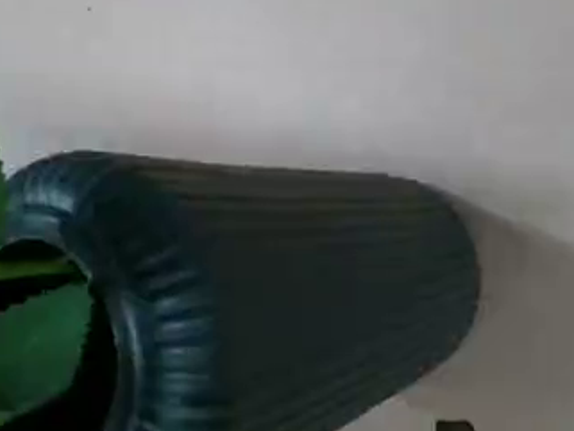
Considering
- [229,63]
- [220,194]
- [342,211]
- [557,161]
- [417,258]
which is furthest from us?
[229,63]

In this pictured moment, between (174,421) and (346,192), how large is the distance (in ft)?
0.35

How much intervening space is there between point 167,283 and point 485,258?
18.6 cm

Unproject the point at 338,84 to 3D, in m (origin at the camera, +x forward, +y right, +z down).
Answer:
(0.338, 0.025, -0.064)

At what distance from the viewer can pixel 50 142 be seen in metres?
0.45

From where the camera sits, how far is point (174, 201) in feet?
0.54

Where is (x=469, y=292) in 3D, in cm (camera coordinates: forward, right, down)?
(29.0, 7.5, 3.2)

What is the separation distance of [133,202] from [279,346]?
50 millimetres

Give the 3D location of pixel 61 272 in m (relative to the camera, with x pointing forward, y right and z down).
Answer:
(0.177, -0.058, 0.015)

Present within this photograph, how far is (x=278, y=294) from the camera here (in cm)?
17.6

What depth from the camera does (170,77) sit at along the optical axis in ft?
1.29

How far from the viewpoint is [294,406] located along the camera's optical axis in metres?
0.18

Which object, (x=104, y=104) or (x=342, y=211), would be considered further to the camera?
(x=104, y=104)

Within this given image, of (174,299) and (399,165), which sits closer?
(174,299)

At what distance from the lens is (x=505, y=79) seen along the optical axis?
0.972 ft

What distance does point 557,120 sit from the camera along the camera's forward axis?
286 mm

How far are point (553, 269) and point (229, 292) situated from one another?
0.582 ft

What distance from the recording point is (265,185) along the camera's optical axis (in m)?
0.20

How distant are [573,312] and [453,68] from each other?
11.5 centimetres

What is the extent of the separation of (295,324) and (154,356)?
0.133ft

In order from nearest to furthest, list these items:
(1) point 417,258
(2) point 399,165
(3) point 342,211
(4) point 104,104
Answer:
1. (3) point 342,211
2. (1) point 417,258
3. (2) point 399,165
4. (4) point 104,104

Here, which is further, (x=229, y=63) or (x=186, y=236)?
(x=229, y=63)

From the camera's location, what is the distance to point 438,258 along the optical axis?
0.868ft
